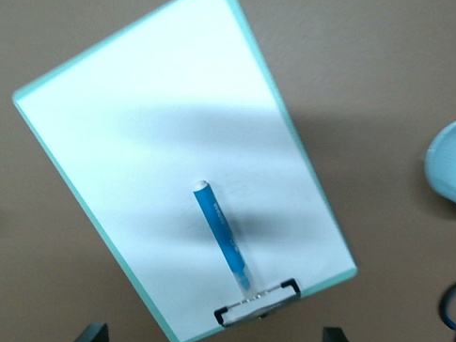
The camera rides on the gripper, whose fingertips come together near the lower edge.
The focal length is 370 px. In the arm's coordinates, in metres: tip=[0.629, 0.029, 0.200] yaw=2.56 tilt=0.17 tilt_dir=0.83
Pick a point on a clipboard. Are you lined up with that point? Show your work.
Clipboard: at (170, 105)
Where the gripper would land: (235, 206)
Offset right in the image ≈ -0.058 m
Offset up in the image ≈ 0.097 m
Image right, in the arm's axes = (cos(yaw), sin(yaw)) = (cos(2.56), sin(2.56)) = (-0.836, 0.549)
Image up, in the arm's axes = (-sin(yaw), cos(yaw)) = (-0.549, -0.836)
Move = offset right × image right + offset up × image up = -0.058 × (-0.836, 0.549) + 0.097 × (-0.549, -0.836) = (-0.005, -0.113) m
Target = tip + move = (0.629, 0.029) + (-0.005, -0.113) = (0.624, -0.084) m
Length of the move = √((-0.005)² + (-0.113)²) = 0.113 m
Lined up (within 0.02 m)? 0.113 ≥ 0.02, so no
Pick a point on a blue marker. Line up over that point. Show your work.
Blue marker: at (210, 207)
Where the gripper would land: (235, 206)
Offset right in the image ≈ -0.024 m
Offset up in the image ≈ 0.003 m
Image right, in the arm's axes = (cos(yaw), sin(yaw)) = (cos(2.56), sin(2.56)) = (-0.836, 0.549)
Image up, in the arm's axes = (-sin(yaw), cos(yaw)) = (-0.549, -0.836)
Move = offset right × image right + offset up × image up = -0.024 × (-0.836, 0.549) + 0.003 × (-0.549, -0.836) = (0.018, -0.016) m
Target = tip + move = (0.629, 0.029) + (0.018, -0.016) = (0.647, 0.013) m
Length of the move = √(0.018² + (-0.016)²) = 0.024 m
Lined up before the move (within 0.02 m)? 0.024 ≥ 0.02, so no
